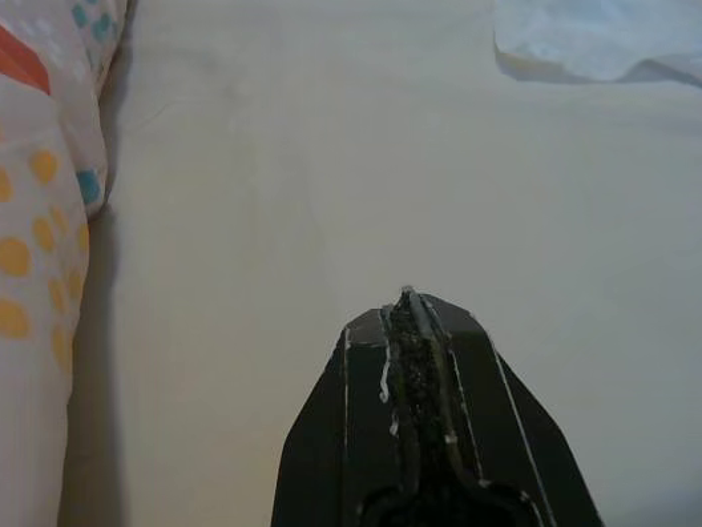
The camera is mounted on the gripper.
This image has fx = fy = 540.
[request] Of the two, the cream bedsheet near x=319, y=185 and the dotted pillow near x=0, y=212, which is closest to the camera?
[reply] The dotted pillow.
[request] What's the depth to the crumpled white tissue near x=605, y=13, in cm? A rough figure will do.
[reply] About 29 cm.
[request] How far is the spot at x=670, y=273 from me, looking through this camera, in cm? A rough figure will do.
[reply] About 20 cm.
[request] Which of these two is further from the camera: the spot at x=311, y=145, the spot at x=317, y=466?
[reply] The spot at x=311, y=145.
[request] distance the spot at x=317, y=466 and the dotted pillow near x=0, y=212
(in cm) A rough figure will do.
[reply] About 17 cm.
